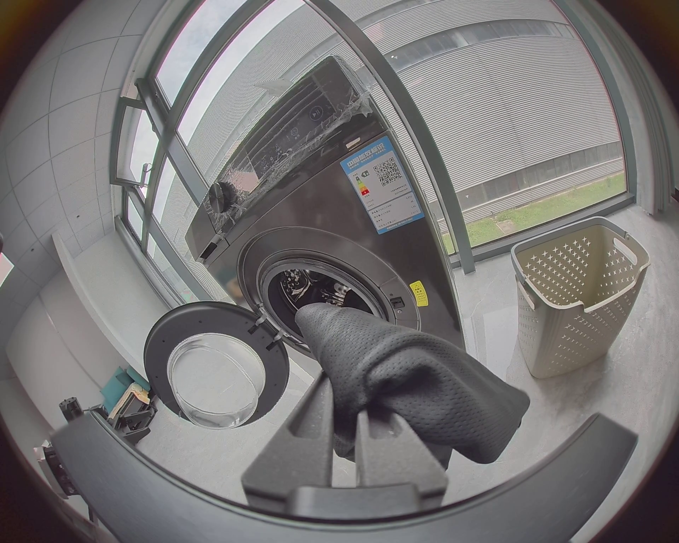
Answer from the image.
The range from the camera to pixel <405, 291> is 296 millimetres.
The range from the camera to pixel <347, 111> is 161 millimetres.
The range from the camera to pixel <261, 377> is 489 millimetres.
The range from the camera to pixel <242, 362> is 439 millimetres.
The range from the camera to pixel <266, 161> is 229 millimetres.
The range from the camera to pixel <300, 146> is 200 millimetres.
